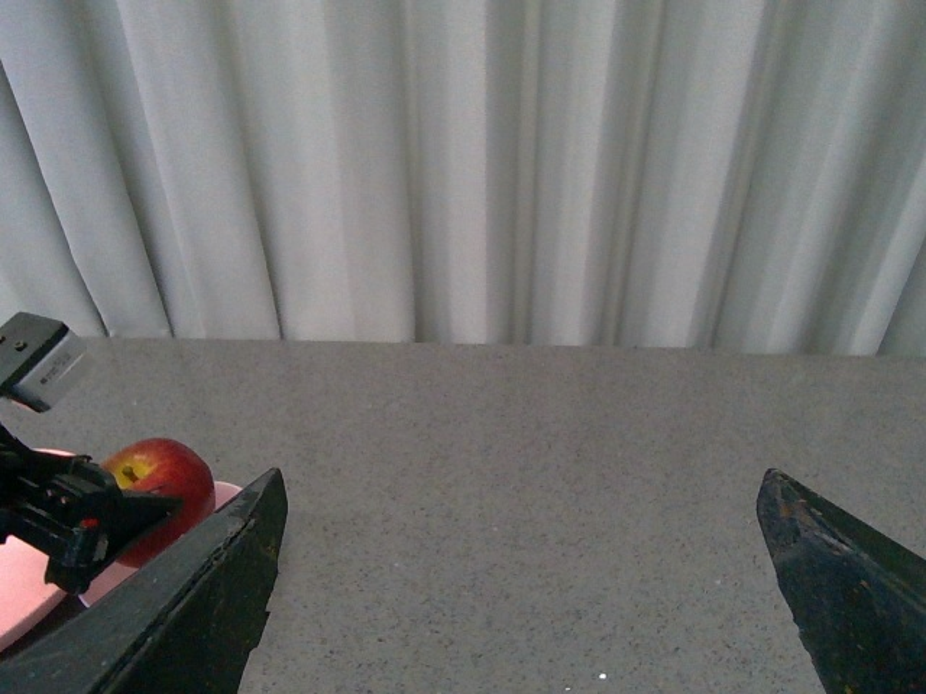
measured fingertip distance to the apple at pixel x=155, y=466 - 13.5 in
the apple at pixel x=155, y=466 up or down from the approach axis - down
